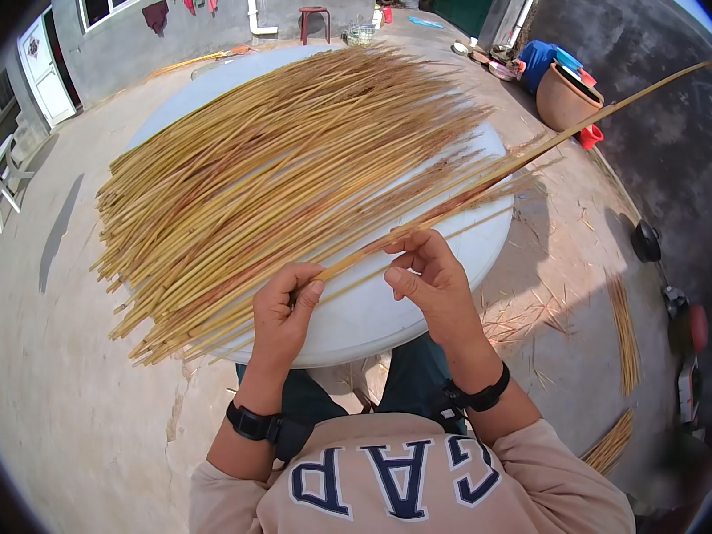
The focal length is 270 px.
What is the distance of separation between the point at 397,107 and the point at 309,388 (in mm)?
620

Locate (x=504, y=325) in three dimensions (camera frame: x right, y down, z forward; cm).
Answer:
(66.4, 26.7, 108.1)

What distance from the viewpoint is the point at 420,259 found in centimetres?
29.0

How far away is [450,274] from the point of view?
24.4cm

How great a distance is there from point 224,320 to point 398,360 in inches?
15.17

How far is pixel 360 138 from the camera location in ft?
1.475

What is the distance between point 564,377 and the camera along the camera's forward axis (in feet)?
3.241

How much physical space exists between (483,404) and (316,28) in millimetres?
3420

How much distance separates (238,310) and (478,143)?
1.788ft

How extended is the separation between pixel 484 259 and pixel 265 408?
1.221 ft

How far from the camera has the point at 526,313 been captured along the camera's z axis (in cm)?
112.2

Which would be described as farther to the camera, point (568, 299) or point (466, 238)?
point (568, 299)

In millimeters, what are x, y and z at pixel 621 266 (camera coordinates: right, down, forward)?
(2117, 8, 1405)

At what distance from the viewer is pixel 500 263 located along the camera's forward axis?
1.194m

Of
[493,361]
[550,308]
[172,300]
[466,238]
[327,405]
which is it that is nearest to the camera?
[493,361]

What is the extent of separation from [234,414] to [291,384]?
10.80 inches

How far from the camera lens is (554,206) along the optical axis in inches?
59.04

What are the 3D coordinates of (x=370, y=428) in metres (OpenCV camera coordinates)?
(0.021, 0.257, 0.379)

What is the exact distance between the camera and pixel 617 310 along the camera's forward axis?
1.167 meters

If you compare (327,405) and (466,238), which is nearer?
(466,238)

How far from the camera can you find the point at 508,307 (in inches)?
44.46

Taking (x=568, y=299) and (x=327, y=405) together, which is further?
(x=568, y=299)

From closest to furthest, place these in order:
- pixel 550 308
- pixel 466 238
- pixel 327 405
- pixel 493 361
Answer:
pixel 493 361
pixel 466 238
pixel 327 405
pixel 550 308
